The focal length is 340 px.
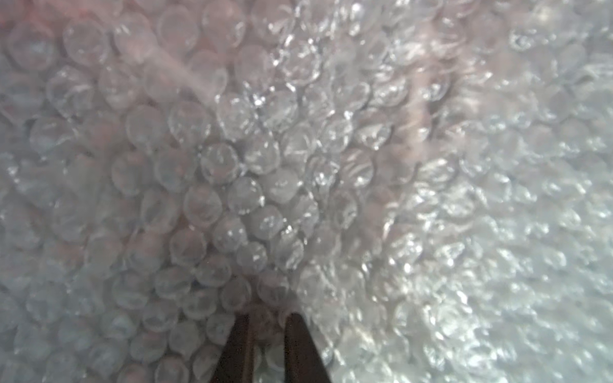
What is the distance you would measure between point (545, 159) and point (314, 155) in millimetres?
66

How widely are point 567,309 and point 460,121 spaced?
0.206 feet

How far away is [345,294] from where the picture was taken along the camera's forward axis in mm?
105

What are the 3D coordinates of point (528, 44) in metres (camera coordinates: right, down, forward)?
(0.060, -0.038, 0.098)

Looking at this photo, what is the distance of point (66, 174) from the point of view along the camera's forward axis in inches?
3.33

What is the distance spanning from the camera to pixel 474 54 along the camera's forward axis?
9.6 cm

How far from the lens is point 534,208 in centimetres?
10.9

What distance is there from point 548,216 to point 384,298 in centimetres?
5.2

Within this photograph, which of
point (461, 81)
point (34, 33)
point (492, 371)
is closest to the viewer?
point (34, 33)

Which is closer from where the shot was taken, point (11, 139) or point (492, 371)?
point (11, 139)

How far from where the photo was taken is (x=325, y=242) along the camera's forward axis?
101 millimetres

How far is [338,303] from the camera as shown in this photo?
4.16 inches

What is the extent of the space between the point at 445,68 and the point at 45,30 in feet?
0.35

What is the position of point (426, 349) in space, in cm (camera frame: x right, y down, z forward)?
(3.4, 4.2, 11.3)

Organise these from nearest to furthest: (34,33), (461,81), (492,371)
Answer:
(34,33) → (461,81) → (492,371)

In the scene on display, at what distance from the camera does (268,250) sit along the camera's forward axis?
99 millimetres

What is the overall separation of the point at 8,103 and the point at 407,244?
0.11 meters

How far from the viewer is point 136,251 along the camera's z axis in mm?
92

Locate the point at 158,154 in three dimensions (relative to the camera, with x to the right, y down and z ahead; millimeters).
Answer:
(-40, -9, 88)

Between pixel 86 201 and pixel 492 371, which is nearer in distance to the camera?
pixel 86 201

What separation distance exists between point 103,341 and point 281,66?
8.6 centimetres

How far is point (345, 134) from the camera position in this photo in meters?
0.10

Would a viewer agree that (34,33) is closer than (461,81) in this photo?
Yes
